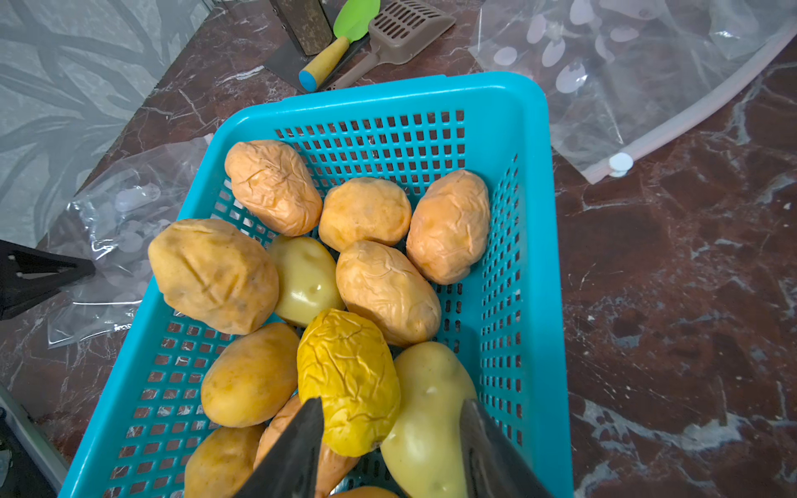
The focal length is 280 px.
(1) Suppose you drive the end effector forward by 40 cm. Would you still come up short of the teal basket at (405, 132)? Reply YES or NO.
Solution: NO
(2) sideways move needed to align with the teal basket?
Solution: right 1.1 cm
(3) In the gripper frame, how far must I translate up or down so I'm aligned with the teal basket?
Solution: up 6.7 cm
